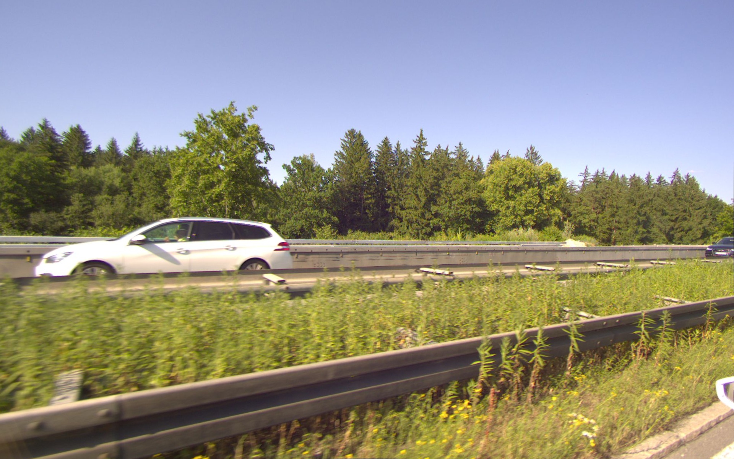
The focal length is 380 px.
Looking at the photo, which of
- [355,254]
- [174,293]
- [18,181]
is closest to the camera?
[174,293]

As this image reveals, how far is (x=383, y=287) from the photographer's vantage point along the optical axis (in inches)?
159

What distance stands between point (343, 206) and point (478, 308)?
248ft

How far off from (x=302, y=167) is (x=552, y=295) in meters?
73.4

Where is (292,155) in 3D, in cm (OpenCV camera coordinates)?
(-1491, -1411, 7246)

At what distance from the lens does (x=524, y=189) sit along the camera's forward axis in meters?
67.2

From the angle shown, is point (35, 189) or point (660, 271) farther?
point (35, 189)

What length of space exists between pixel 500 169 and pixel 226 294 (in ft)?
233

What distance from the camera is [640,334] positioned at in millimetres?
4008

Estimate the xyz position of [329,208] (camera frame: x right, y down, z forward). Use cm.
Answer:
(-780, -445, 7270)

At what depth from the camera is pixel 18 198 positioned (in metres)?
57.0

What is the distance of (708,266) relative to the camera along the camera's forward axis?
21.7 ft

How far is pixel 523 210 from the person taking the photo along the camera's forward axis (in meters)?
70.3

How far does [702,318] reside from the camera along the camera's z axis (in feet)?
14.3

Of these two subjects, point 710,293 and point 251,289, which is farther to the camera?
point 710,293

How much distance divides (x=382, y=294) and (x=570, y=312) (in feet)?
6.41

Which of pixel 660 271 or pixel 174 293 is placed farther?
pixel 660 271

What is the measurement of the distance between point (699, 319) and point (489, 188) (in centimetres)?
6708

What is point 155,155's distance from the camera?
72.1 m

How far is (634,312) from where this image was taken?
3.43 m

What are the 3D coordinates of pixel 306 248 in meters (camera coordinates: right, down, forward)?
(-1.44, 0.35, 8.51)

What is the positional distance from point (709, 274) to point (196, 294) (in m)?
7.24

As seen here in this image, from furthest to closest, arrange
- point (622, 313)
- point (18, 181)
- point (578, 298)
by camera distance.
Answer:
point (18, 181), point (578, 298), point (622, 313)
